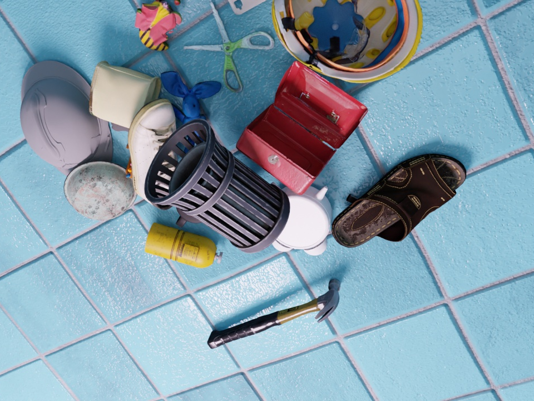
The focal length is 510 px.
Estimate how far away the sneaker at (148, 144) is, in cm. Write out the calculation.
Edge pixels: (168, 101), (133, 188)
Actual span across the view ~ 18.0 cm
Span in the image = sqrt((168 - 133)**2 + (188 - 101)**2) = 94 px
Distance = focal length * actual span / span in the image = 510 * 18.0 / 94 = 97.7 cm
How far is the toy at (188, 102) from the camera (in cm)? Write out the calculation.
Edge pixels: (162, 84), (221, 84)
Actual span across the view ~ 11.5 cm
Span in the image = 221 - 162 = 59 px
Distance = focal length * actual span / span in the image = 510 * 11.5 / 59 = 99.4 cm
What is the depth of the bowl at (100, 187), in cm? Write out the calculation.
Edge pixels: (64, 191), (135, 191)
Actual span across the view ~ 15.2 cm
Span in the image = 135 - 64 = 71 px
Distance = focal length * actual span / span in the image = 510 * 15.2 / 71 = 109.2 cm
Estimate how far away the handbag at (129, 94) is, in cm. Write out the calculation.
Edge pixels: (92, 78), (158, 98)
Actual span across the view ~ 13.4 cm
Span in the image = sqrt((158 - 92)**2 + (98 - 78)**2) = 69 px
Distance = focal length * actual span / span in the image = 510 * 13.4 / 69 = 99.0 cm
